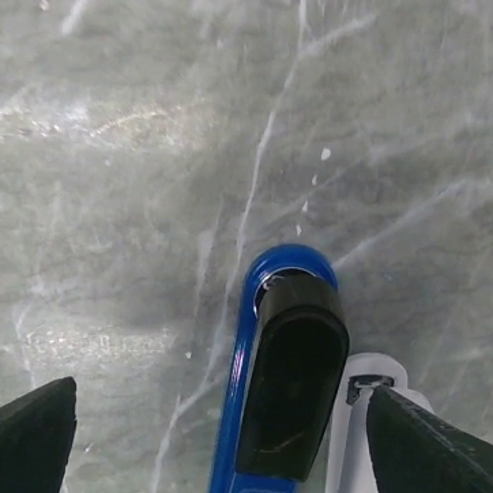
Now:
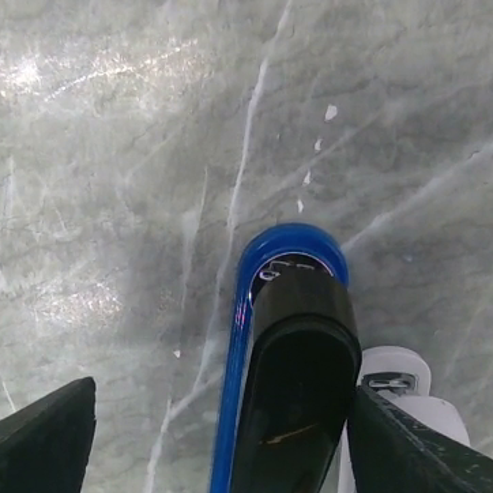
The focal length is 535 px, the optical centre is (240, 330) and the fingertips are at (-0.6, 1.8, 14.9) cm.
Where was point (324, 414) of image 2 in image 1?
[319, 392]
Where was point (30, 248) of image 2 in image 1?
[67, 258]
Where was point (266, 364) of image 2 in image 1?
[271, 347]
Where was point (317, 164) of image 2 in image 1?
[313, 195]
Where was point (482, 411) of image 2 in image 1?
[453, 415]
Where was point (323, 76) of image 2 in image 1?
[320, 125]
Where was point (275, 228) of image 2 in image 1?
[277, 247]
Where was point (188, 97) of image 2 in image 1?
[209, 137]
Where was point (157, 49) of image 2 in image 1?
[186, 98]
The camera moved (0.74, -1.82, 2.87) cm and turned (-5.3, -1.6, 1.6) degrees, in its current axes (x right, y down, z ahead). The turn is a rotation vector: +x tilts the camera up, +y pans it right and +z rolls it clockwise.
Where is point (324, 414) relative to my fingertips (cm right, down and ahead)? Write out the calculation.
Match in image 1: (319, 392)
Lens distortion: small
Without the rotation = (319, 392) rotated by (5.3, 1.6, -1.6) degrees = (335, 340)
Shift in y = 340 − 414 = -74 px
Pixels from centre = 340 − 330 = 10 px
Depth = (focal length × move down − pixels from centre × move ahead) ÷ shift = (535 × (-1.82) − 10 × 2.87) ÷ (-74) = (-973.7 − 28.7) ÷ (-74) = -1002.4 ÷ (-74) = 13.5 cm
Right of the camera = (x − centre x) × depth ÷ focal length = (324 − 240) × 13.5 ÷ 535 = 2.1 cm
Down from the camera = (y − centre y) × depth ÷ focal length = (414 − 330) × 13.5 ÷ 535 = 2.1 cm
Offset = (right, down, depth) − fingertips = (2.1, 2.1, 13.5) − (-0.6, 1.8, 14.9) = (2.7, 0.3, -1.4) cm
Between the fingers? maybe
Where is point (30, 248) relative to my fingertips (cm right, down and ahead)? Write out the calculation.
Match in image 1: (67, 258)
Lens distortion: small
Without the rotation = (67, 258) rotated by (5.3, 1.6, -1.6) degrees = (78, 212)
Shift in x = 78 − 30 = 48 px
Pixels from centre = 78 − 240 = -162 px
Depth = (focal length × move right − pixels from centre × move ahead) ÷ shift = (535 × 0.74 − (-162) × 2.87) ÷ 48 = (395.9 − (-464.94)) ÷ 48 = 860.84 ÷ 48 = 17.9 cm
Right of the camera = (x − centre x) × depth ÷ focal length = (30 − 240) × 17.9 ÷ 535 = -7.0 cm
Down from the camera = (y − centre y) × depth ÷ focal length = (248 − 330) × 17.9 ÷ 535 = -2.7 cm
Offset = (right, down, depth) − fingertips = (-7.0, -2.7, 17.9) − (-0.6, 1.8, 14.9) = (-6.4, -4.5, 3.0) cm
Between the fingers? no
